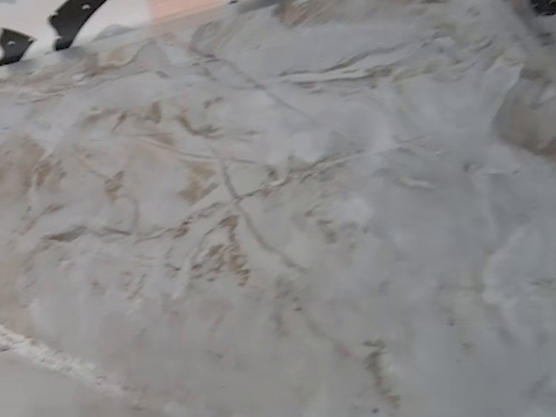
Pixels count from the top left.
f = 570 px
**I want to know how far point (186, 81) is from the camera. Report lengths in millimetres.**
394

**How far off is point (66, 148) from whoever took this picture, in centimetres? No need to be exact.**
36

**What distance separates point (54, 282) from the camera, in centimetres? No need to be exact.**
30

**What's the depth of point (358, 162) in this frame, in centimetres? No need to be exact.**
36

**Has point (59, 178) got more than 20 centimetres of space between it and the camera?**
yes

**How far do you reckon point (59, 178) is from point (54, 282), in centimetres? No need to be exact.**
7

